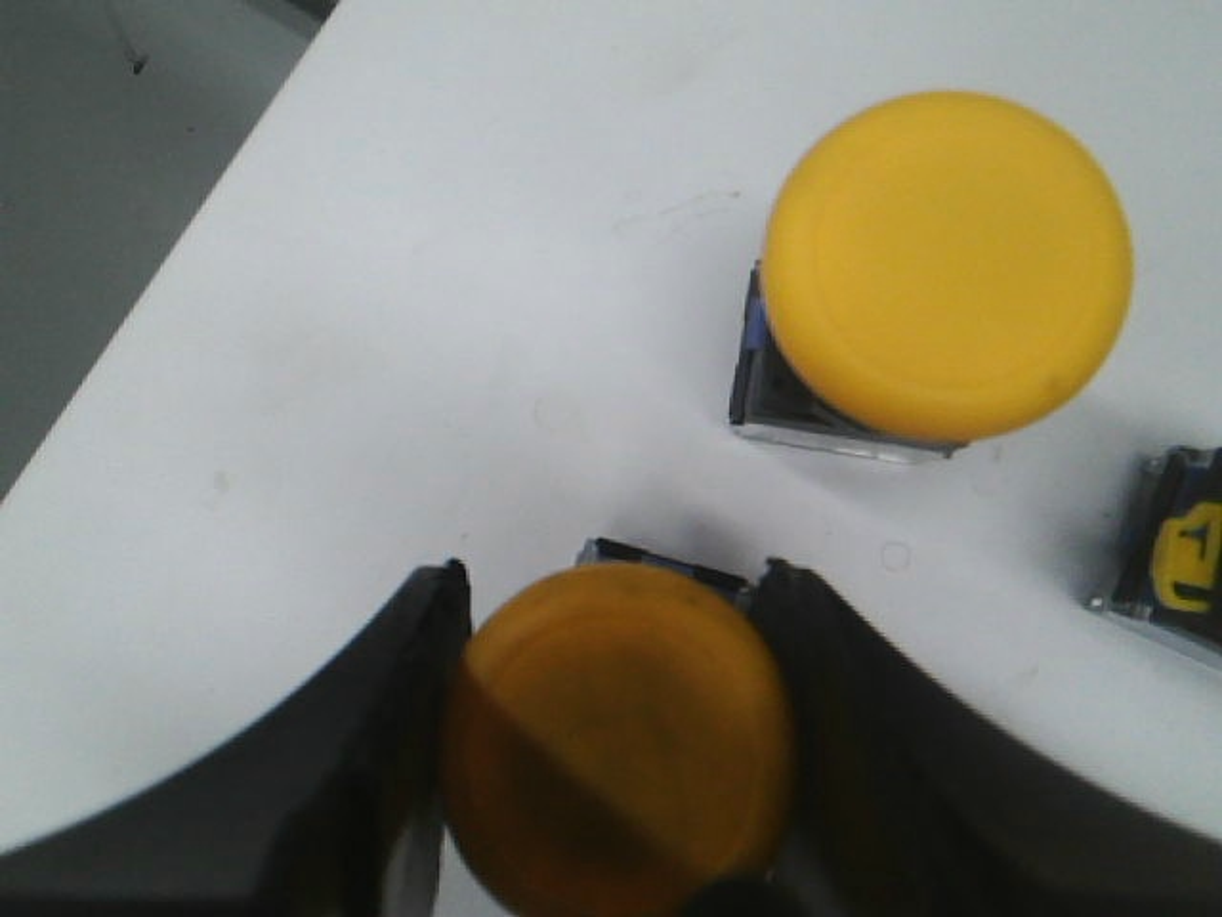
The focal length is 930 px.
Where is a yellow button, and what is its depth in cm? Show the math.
Position in the image: (948, 256)
Edge pixels: (768, 236), (1127, 296)
Size in pixels = √((1127 − 768)² + (296 − 236)²) = 364 px
True size ≈ 3.8 cm
Depth = focal length × true size / size in pixels = 930 × 3.8 / 364 = 9.7 cm
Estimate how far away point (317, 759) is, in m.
0.076
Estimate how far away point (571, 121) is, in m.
0.186
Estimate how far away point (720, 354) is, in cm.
17.7
